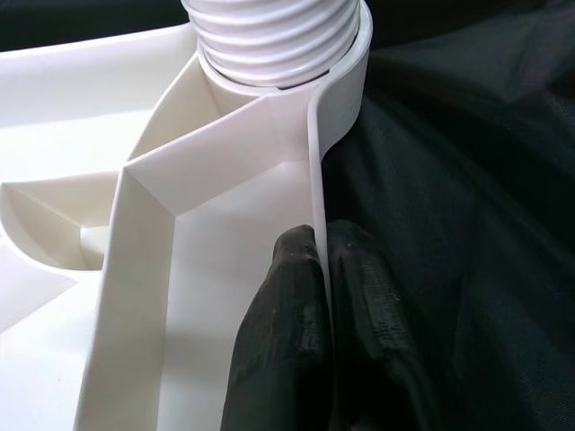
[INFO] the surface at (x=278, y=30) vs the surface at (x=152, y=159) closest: The surface at (x=278, y=30).
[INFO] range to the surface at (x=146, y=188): 5.4 in.
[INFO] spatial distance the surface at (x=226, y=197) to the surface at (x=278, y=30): 2.4 in.
